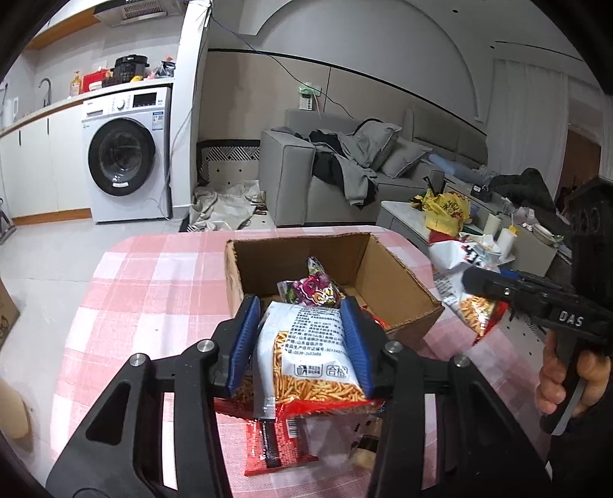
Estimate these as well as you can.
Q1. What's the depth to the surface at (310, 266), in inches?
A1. 11.9 inches from the camera.

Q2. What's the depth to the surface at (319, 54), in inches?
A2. 68.5 inches from the camera.

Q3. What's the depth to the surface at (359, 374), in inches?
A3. 2.9 inches from the camera.

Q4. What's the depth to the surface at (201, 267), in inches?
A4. 15.2 inches from the camera.

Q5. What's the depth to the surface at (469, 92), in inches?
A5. 97.3 inches from the camera.

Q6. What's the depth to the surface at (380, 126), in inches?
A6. 71.5 inches from the camera.

